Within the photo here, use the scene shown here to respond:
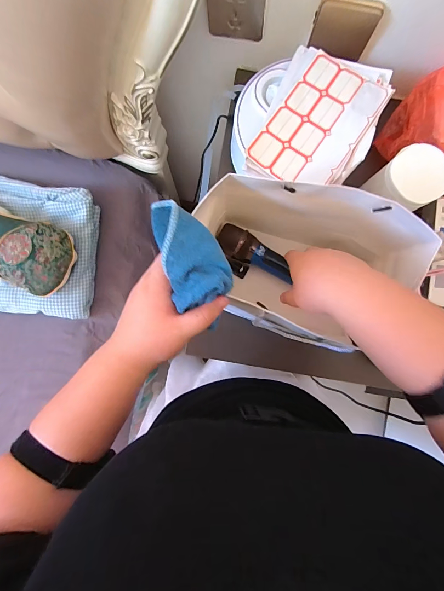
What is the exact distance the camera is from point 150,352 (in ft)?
0.91

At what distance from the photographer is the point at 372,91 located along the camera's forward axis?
42.8cm

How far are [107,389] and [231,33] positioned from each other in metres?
0.55

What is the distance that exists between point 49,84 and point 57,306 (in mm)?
422

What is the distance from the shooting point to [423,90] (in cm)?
46.5

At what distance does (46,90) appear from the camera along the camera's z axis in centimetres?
44.3

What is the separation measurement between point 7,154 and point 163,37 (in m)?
0.58

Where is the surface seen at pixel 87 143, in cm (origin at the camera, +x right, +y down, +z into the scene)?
(-26.7, -30.3, 60.9)

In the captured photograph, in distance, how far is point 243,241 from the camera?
0.47 metres

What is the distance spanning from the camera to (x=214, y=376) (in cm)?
52.5

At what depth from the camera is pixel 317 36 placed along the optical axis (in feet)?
1.49

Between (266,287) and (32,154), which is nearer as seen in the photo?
(266,287)

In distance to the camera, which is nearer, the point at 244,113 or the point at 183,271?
the point at 183,271

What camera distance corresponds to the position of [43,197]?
26.73 inches

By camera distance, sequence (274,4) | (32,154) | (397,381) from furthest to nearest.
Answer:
(32,154) → (274,4) → (397,381)

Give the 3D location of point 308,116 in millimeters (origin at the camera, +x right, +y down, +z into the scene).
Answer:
(122, -252, 430)

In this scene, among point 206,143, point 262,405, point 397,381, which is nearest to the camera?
point 397,381

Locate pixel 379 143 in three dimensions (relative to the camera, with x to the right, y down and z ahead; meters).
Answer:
(0.270, -0.263, 0.526)

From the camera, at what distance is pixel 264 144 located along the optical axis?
0.42m

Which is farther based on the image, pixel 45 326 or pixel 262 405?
pixel 45 326

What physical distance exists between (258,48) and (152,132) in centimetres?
23.9

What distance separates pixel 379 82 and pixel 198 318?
432mm

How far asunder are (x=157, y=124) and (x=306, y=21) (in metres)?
0.31
